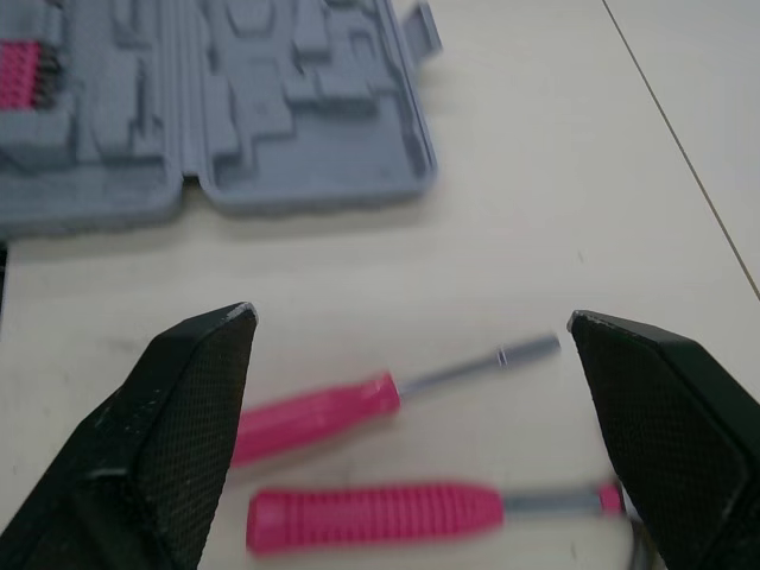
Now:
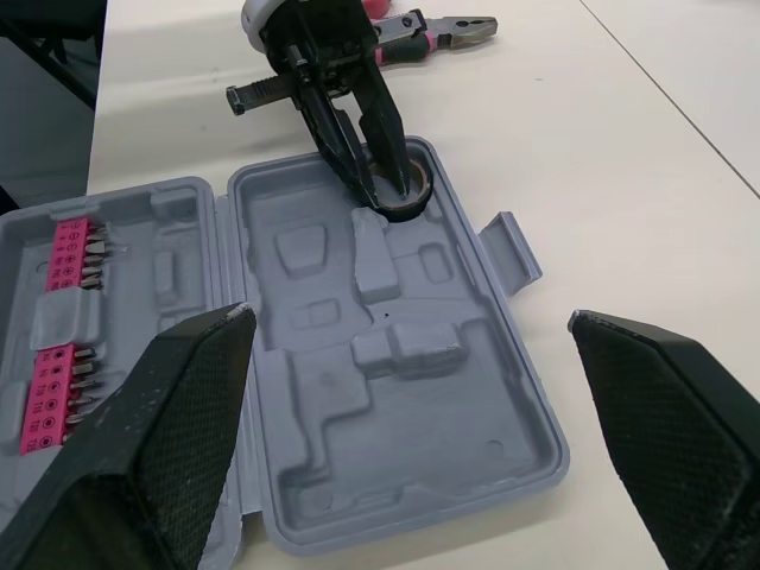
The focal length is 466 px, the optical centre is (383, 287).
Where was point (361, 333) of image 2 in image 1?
[293, 80]
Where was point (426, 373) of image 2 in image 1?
[341, 115]
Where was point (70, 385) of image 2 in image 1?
[34, 73]
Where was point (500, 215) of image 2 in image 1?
[419, 6]
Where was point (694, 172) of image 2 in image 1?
[585, 28]
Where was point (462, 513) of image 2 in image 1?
[352, 198]
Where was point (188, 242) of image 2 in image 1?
out of view
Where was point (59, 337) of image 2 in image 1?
[23, 32]
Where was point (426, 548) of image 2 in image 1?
[323, 227]
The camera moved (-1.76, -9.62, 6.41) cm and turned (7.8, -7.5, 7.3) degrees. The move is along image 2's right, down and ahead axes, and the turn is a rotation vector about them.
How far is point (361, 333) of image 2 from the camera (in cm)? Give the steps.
Same point in image 1: (293, 80)
Lens distortion: small
With the camera's turn undone = (293, 80) rotated by (-7.8, 7.5, -7.3) degrees = (338, 163)
Parallax in y = 163 − 333 = -170 px
Pixels from centre = 163 − 287 = -124 px
Depth = (focal length × move down − pixels from centre × move ahead) / parallax = (466 × (-9.62) − (-124) × 6.41) / (-170) = (-4482.92 − (-794.84)) / (-170) = -3688.08 / (-170) = 21.7 cm
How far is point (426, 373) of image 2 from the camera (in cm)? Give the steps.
Same point in image 1: (341, 115)
Lens distortion: small
With the camera's turn undone = (341, 115) rotated by (-7.8, 7.5, -7.3) degrees = (386, 187)
Parallax in y = 187 − 373 = -186 px
Pixels from centre = 187 − 287 = -100 px
Depth = (focal length × move down − pixels from centre × move ahead) / parallax = (466 × (-9.62) − (-100) × 6.41) / (-186) = (-4482.92 − (-641)) / (-186) = -3841.92 / (-186) = 20.7 cm
